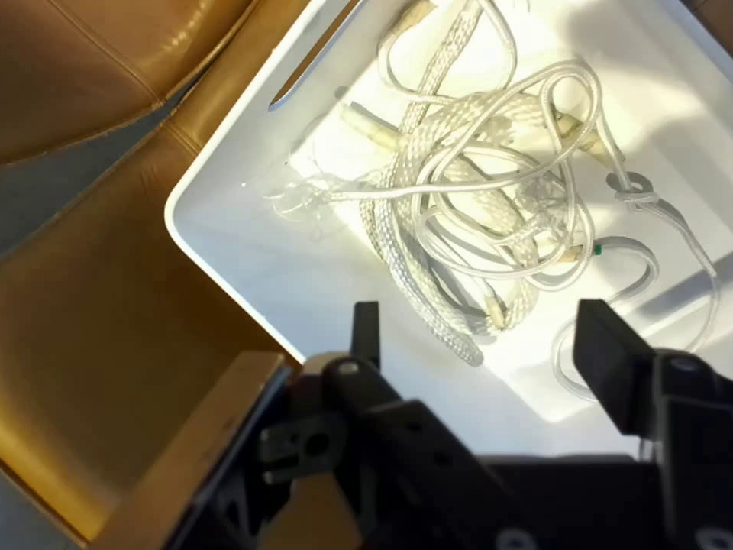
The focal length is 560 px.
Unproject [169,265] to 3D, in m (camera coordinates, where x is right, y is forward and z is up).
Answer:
(-0.153, 0.441, 0.008)

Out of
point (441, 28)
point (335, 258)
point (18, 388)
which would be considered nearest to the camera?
point (18, 388)

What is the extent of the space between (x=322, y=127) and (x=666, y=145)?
26.3 centimetres

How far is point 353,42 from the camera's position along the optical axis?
40.3 cm

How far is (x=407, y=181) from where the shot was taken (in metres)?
0.46

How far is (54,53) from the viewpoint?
0.43 m

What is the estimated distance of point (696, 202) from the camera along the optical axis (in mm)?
406

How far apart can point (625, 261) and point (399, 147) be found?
0.669 feet

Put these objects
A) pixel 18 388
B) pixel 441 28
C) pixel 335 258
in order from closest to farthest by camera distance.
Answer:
pixel 18 388 → pixel 441 28 → pixel 335 258

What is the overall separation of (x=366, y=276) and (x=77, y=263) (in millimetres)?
220

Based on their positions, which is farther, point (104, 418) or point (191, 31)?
point (191, 31)

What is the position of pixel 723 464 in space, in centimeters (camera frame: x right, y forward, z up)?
(5.3, 8.1, -2.8)

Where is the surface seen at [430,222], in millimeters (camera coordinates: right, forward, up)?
(54, 471, 44)

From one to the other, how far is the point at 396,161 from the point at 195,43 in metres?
0.19

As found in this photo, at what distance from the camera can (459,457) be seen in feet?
0.28

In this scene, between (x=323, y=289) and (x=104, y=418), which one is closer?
(x=104, y=418)

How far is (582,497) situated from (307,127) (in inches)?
16.70

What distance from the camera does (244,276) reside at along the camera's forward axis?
15.33 inches

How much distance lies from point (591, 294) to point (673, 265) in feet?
0.21

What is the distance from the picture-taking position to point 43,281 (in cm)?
37.8

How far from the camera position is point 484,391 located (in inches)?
19.57

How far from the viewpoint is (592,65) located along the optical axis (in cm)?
38.9

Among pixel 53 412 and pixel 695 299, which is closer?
pixel 53 412
